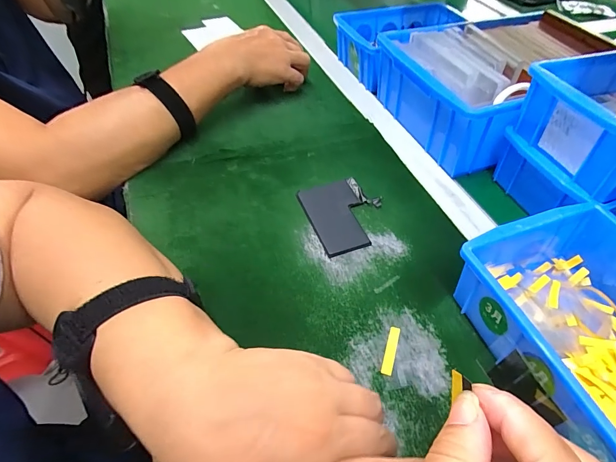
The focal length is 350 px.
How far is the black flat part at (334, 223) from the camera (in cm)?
35.1
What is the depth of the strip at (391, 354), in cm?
26.6
